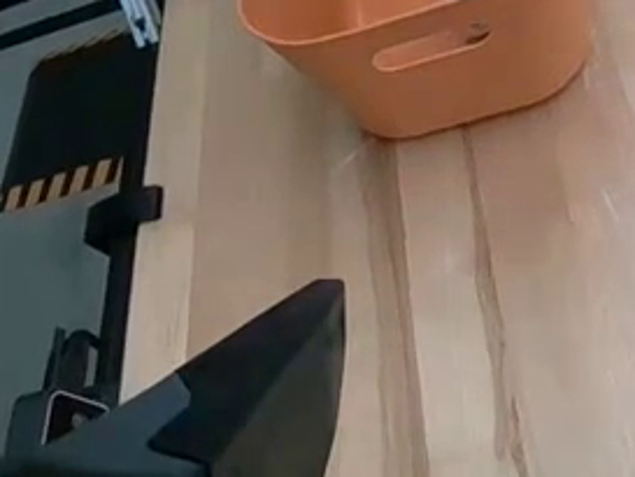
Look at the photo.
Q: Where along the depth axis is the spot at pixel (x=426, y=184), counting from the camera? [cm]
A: 43.8 centimetres
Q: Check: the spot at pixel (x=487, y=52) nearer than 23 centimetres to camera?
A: no
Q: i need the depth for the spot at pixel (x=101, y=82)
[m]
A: 0.614 metres
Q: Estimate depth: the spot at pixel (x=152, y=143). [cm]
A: 55.6 centimetres
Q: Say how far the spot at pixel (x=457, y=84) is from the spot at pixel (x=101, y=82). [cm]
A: 32.8 centimetres
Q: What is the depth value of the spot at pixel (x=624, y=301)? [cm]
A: 35.7 centimetres
